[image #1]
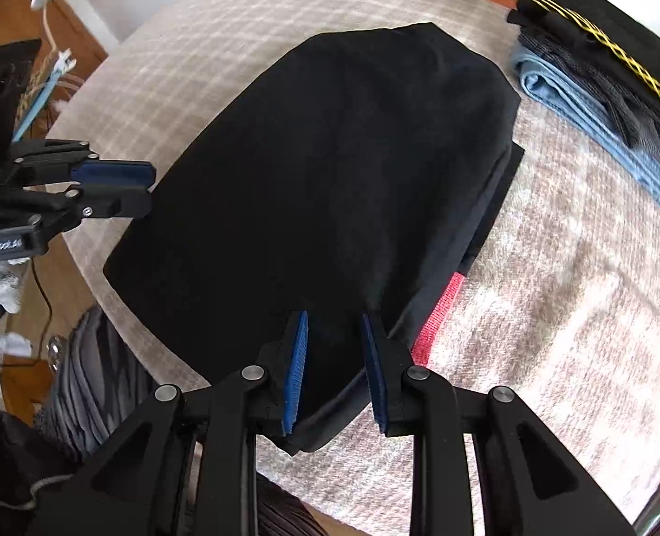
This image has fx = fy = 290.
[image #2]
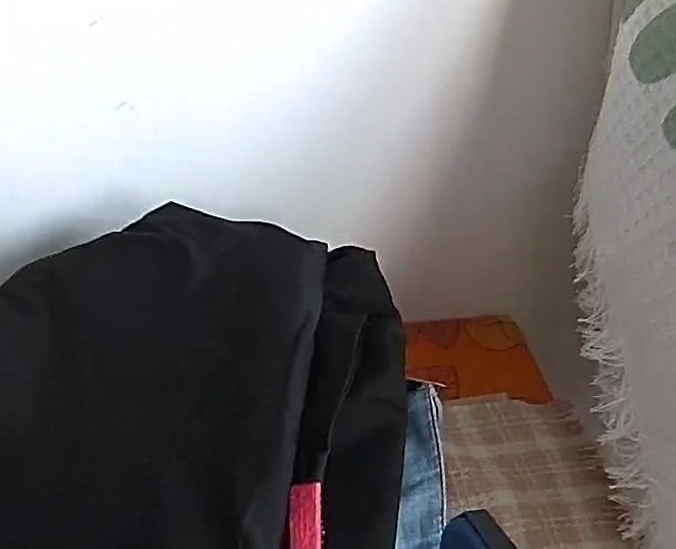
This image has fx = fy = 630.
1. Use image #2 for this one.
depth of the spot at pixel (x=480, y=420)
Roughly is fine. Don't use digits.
three hundred ninety-nine millimetres
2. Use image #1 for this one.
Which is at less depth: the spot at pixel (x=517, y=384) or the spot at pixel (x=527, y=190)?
the spot at pixel (x=517, y=384)
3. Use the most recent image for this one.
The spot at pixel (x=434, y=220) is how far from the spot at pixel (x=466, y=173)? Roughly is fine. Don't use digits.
forty-one millimetres
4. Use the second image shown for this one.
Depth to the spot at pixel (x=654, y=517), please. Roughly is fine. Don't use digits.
three hundred millimetres
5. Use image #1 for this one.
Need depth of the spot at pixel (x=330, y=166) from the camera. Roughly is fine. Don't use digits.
one hundred forty-five millimetres
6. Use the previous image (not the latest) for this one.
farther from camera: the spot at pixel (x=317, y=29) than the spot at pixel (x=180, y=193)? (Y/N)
Y
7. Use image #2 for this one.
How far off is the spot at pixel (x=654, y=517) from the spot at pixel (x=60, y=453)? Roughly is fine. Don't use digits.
three hundred four millimetres
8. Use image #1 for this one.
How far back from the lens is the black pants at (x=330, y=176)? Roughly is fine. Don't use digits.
one hundred forty-four millimetres
